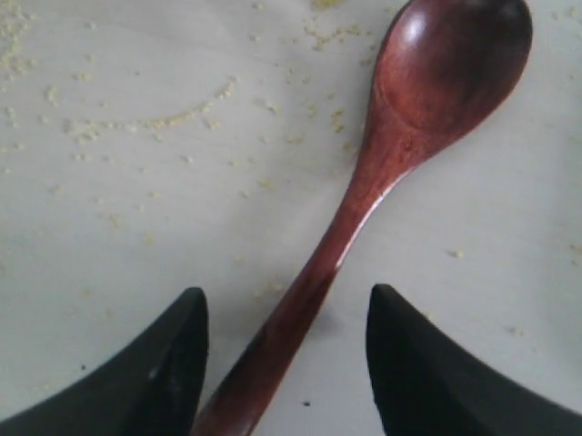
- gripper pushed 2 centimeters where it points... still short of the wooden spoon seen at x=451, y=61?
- yes
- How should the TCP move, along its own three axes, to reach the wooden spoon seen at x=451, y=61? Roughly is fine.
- 5 centimeters right; 6 centimeters up; 4 centimeters forward
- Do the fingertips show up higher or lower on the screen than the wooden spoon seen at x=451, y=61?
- lower
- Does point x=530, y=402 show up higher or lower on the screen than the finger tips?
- lower
